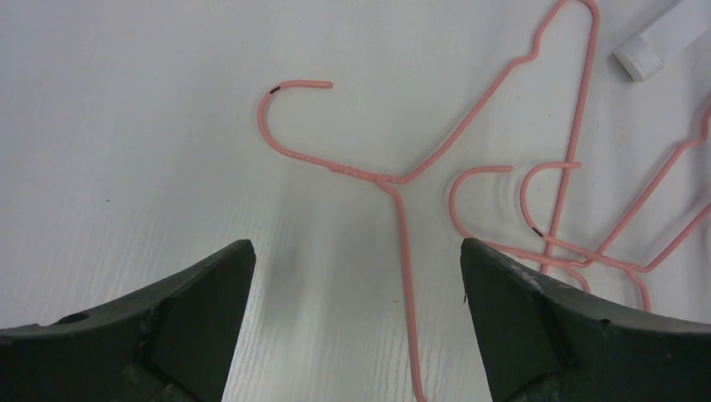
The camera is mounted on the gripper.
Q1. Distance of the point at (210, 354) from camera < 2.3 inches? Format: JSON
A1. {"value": false}

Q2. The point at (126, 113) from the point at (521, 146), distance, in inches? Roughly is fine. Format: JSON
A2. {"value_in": 11}

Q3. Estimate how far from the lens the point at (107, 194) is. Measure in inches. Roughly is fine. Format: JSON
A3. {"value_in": 9}

